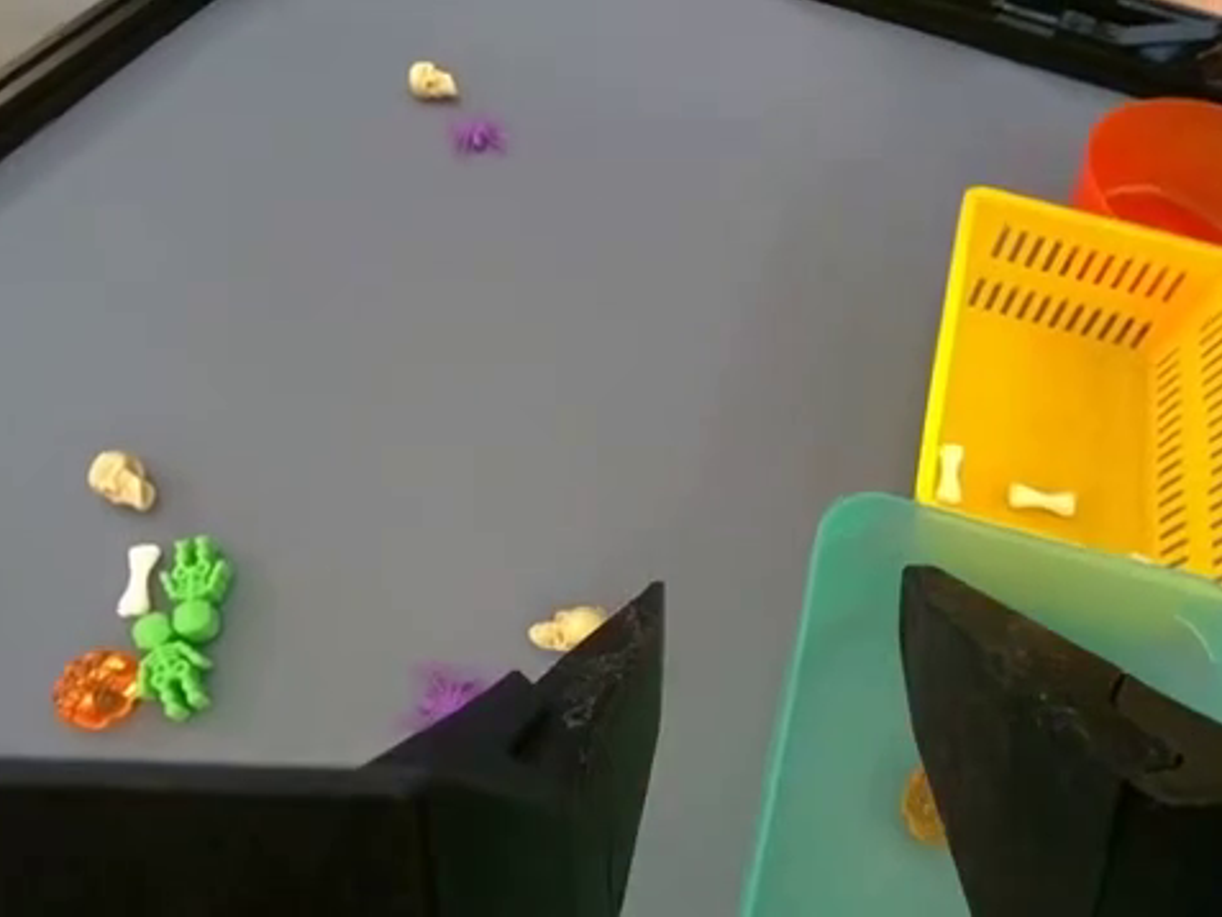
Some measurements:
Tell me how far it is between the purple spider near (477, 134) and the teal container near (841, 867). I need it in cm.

34.9 cm

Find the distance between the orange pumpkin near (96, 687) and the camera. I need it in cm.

24.9 cm

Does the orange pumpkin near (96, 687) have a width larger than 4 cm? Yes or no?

No

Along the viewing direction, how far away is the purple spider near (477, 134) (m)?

0.397 m

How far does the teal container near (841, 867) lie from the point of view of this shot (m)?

0.247 m

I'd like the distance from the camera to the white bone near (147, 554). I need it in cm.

27.5 cm

